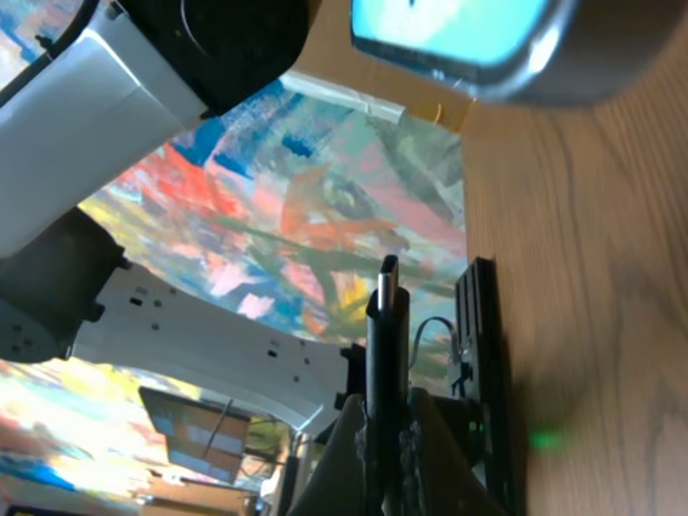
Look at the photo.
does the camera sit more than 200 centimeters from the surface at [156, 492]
Yes
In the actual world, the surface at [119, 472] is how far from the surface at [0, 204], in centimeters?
320.8
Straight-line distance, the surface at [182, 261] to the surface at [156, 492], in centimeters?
248.1
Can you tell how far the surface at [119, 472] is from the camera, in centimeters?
291.1
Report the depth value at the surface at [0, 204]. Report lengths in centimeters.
24.4
